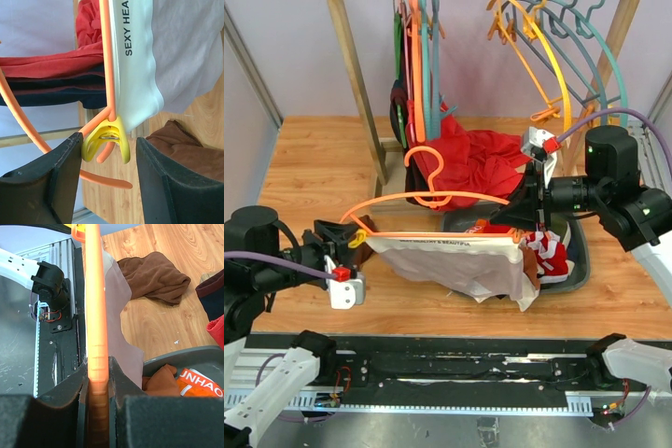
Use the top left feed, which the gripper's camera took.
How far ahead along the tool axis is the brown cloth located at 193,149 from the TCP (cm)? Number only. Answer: 12.9
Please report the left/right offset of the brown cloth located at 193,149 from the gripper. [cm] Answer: right by 16.8
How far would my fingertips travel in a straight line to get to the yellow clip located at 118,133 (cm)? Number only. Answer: 0.9
